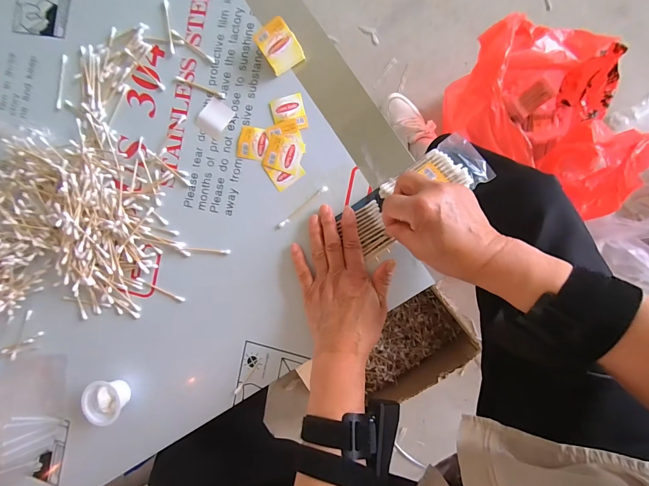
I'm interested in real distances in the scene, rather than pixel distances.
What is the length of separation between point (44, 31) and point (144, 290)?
38.8 cm

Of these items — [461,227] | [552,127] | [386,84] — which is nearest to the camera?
[461,227]

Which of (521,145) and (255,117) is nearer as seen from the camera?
(255,117)

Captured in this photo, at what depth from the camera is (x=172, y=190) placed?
410mm

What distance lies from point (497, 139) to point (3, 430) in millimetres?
861

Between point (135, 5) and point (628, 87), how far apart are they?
3.233 ft

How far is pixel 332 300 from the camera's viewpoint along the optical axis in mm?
344

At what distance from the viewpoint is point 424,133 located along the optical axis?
27.08 inches

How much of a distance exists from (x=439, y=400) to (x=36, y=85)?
3.181 ft

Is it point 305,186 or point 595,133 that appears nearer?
point 305,186

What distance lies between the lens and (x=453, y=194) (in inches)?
11.18

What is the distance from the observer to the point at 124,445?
412 millimetres

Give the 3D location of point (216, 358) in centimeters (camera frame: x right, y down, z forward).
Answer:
(-13.6, 14.6, 39.9)

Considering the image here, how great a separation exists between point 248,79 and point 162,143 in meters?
0.138

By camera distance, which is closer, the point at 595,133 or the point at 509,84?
the point at 595,133

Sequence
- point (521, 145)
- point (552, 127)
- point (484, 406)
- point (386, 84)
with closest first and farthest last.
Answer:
point (484, 406) → point (521, 145) → point (552, 127) → point (386, 84)

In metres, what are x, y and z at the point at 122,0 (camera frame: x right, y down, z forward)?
(-0.293, -0.353, 0.460)

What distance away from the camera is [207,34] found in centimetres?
40.3

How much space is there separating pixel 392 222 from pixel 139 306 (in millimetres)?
344

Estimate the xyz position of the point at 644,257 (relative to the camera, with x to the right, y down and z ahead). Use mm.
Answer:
(541, 24, 537)

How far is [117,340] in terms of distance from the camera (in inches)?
16.72

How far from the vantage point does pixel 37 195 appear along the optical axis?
43.2 centimetres

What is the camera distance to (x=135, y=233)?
1.343ft
